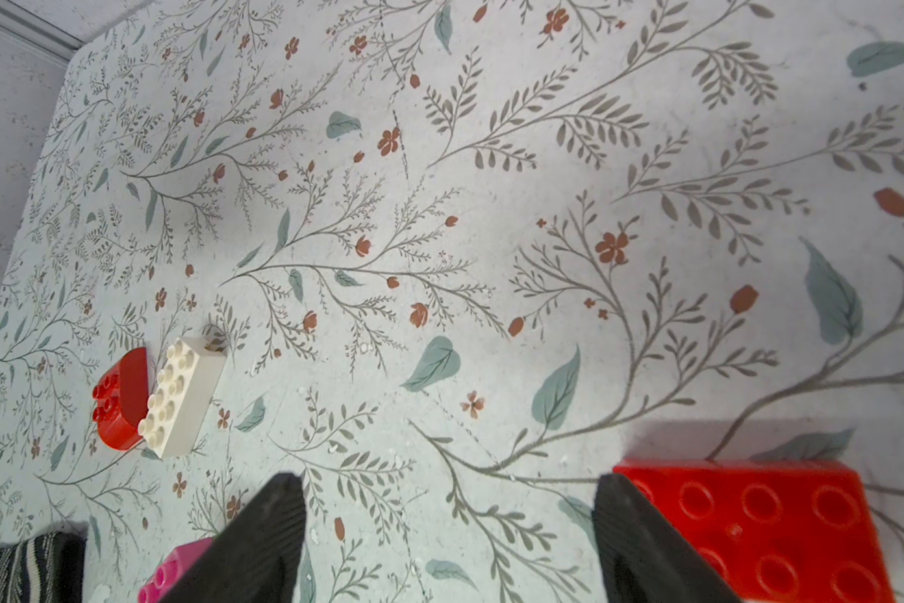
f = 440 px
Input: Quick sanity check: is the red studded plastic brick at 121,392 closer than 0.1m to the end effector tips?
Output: No
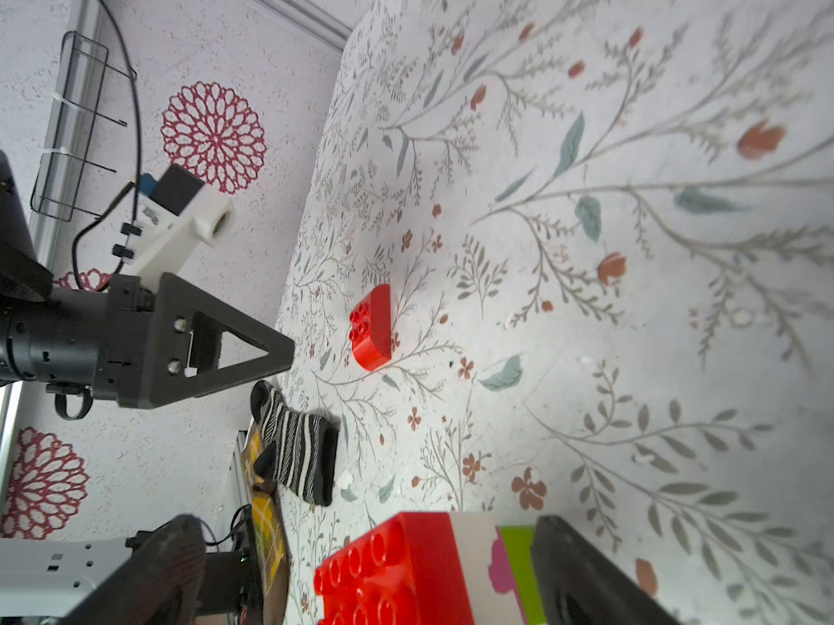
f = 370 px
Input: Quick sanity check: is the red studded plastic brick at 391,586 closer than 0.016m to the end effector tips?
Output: No
